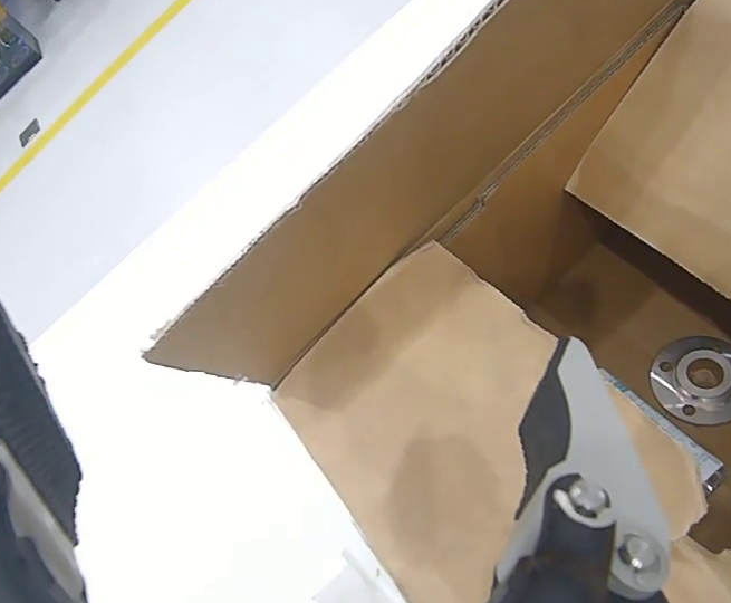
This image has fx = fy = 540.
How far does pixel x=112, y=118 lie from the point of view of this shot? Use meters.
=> Roughly 1.886 m
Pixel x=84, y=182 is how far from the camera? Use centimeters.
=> Roughly 179.8 cm
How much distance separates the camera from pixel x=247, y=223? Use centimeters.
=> Roughly 56.8 cm
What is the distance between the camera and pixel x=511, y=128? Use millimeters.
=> Roughly 260 mm
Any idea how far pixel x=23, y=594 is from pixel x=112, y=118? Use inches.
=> Roughly 85.0 in
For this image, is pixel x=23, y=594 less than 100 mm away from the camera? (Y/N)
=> Y
